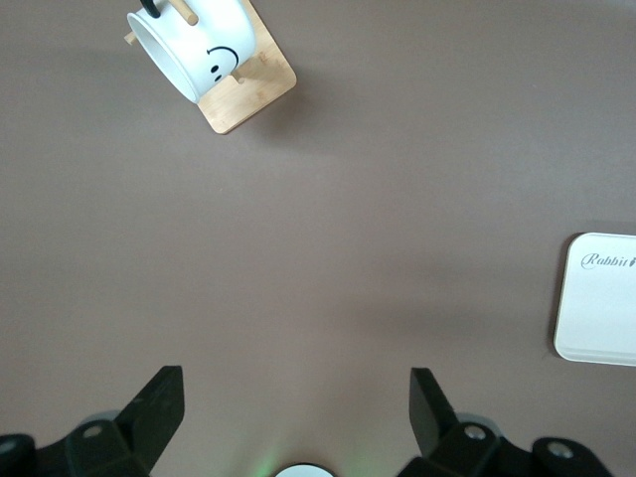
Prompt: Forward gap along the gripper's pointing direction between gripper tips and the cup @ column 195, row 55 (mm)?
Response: 204

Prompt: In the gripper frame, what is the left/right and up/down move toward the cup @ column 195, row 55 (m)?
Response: 0.105 to the left; 0.216 up

